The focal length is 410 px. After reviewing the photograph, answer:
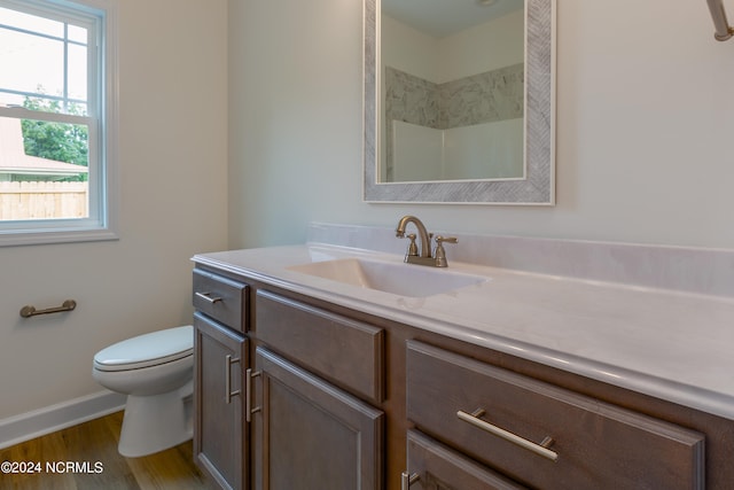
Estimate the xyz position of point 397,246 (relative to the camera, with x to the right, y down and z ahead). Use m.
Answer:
(0.11, 0.00, 1.50)

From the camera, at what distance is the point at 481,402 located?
646 millimetres

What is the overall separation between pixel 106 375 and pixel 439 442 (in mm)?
1530

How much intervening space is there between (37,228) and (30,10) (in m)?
1.03

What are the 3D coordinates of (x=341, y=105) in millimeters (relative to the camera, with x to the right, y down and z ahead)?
(-110, -598, 1771)

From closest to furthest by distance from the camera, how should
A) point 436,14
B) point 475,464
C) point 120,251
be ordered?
1. point 475,464
2. point 436,14
3. point 120,251

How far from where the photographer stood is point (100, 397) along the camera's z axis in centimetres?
213

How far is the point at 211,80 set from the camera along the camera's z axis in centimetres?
245

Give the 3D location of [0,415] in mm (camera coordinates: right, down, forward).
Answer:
(-1656, 772, 1871)

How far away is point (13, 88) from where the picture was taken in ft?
6.32

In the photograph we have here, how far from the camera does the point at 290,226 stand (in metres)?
2.07

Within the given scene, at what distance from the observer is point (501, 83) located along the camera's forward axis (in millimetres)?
1245

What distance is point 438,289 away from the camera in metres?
1.21

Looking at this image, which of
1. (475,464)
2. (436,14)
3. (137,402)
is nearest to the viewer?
(475,464)

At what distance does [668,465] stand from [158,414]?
6.40 feet

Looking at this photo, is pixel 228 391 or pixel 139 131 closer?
pixel 228 391

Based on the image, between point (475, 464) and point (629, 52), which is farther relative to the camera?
point (629, 52)

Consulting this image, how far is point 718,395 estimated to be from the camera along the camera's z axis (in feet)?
1.47

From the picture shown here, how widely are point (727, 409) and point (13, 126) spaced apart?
261cm

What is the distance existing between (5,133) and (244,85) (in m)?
1.14

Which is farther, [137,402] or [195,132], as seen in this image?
[195,132]

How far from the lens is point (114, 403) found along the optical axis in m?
2.17

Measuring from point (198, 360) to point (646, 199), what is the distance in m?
1.49
